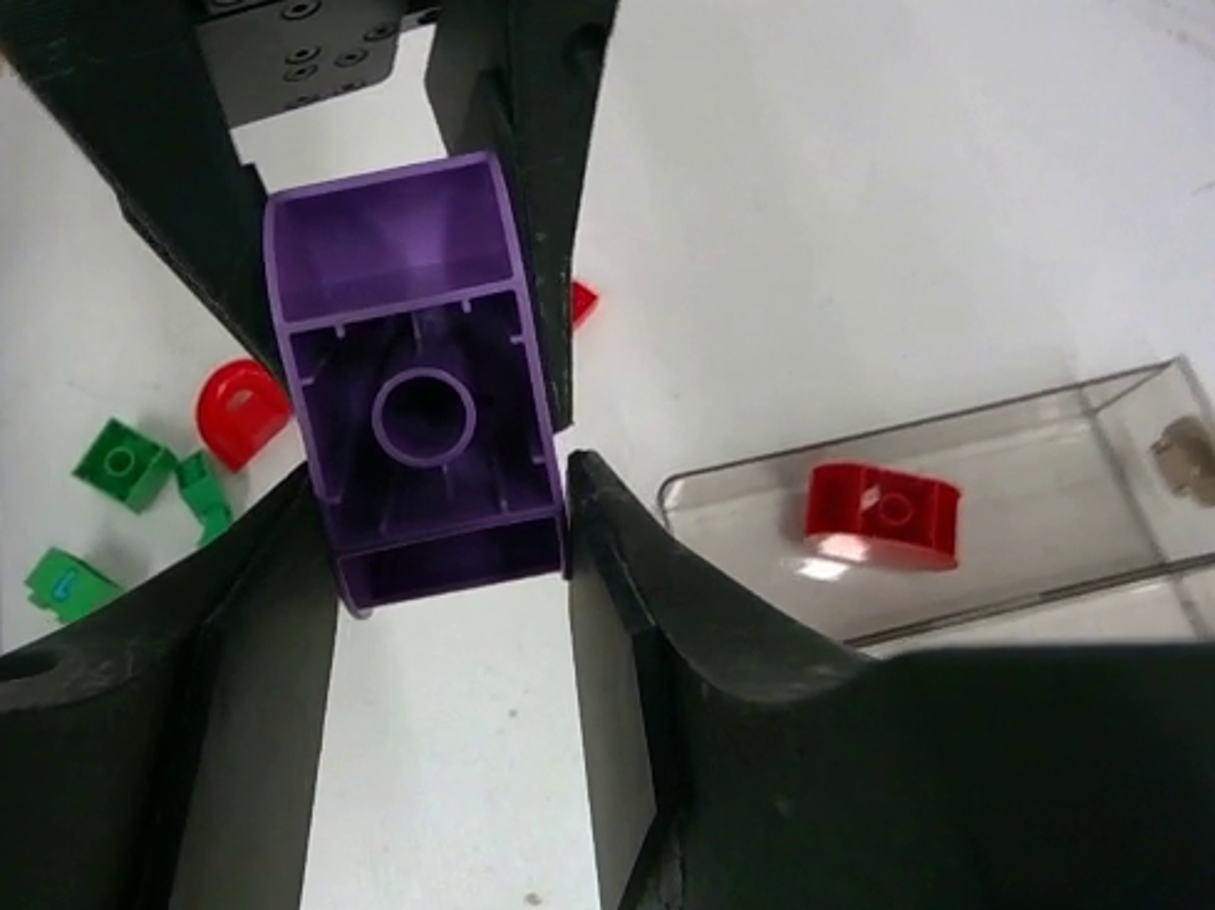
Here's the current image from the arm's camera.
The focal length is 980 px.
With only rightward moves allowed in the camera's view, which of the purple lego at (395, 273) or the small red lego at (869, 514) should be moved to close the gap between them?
the purple lego
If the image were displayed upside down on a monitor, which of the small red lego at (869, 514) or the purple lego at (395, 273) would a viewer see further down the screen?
the purple lego
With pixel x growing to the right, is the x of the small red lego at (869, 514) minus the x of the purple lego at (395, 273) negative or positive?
positive
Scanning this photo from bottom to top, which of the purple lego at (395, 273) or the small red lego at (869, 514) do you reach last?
the purple lego
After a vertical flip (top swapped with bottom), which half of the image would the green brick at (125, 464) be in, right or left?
left
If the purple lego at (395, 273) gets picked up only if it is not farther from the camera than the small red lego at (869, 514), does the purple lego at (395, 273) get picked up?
yes
